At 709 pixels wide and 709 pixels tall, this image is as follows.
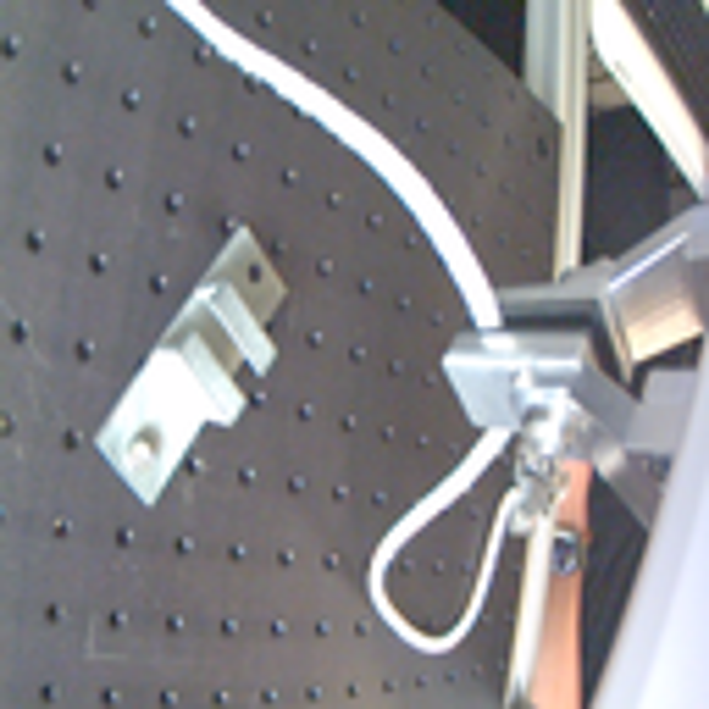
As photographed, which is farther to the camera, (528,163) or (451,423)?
(528,163)

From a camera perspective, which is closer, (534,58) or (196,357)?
(196,357)

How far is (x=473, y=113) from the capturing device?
32.6cm

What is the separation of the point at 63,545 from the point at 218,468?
0.07 metres

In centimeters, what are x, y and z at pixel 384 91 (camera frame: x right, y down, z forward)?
(1.7, -10.0, 28.3)

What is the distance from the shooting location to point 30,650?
183mm

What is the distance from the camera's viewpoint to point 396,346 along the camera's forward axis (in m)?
0.29

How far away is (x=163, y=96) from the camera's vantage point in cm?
21.3

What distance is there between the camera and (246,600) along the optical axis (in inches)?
9.37

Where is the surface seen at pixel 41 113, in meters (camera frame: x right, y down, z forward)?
(-0.110, -0.066, 0.185)

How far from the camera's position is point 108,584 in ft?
0.66

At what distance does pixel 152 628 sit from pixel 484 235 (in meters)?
0.23

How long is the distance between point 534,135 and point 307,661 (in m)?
0.28

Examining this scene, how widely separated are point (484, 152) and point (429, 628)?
8.09 inches

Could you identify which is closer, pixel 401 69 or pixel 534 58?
pixel 401 69

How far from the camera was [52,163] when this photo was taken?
0.19 m

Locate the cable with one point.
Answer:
[390,152]

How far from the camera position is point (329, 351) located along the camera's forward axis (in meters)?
0.26
